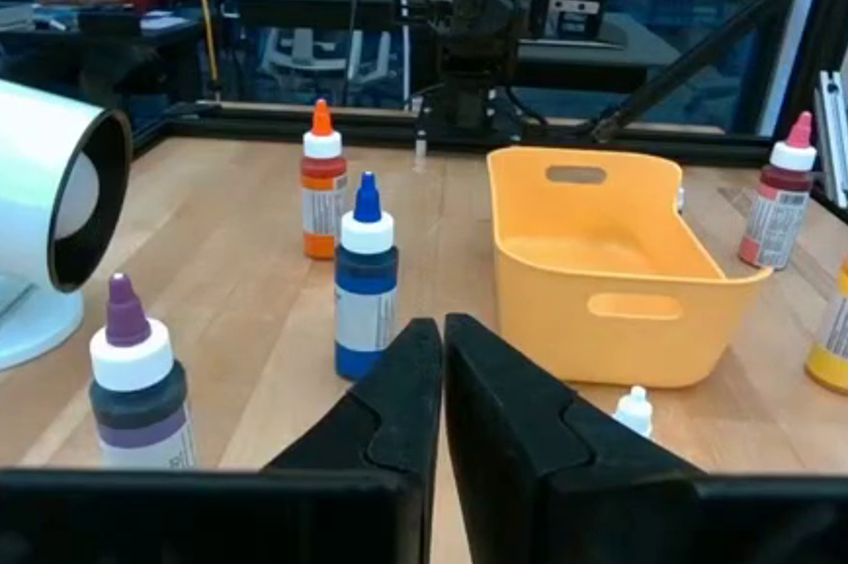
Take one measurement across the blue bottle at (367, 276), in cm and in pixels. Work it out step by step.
Actual size ≈ 3.2 cm
Edge pixels: (337, 276), (397, 276)
Apparent size = 397 - 337 = 60 px
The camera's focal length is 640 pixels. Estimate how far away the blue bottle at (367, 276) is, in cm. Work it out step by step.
Depth = focal length × actual size / apparent size = 640 × 3.2 / 60 = 34.1 cm
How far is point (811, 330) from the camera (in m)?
0.415
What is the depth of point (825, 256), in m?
0.515
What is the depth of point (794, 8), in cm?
73.0
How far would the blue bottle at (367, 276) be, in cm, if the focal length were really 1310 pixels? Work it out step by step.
Depth = focal length × actual size / apparent size = 1310 × 3.2 / 60 = 69.9 cm
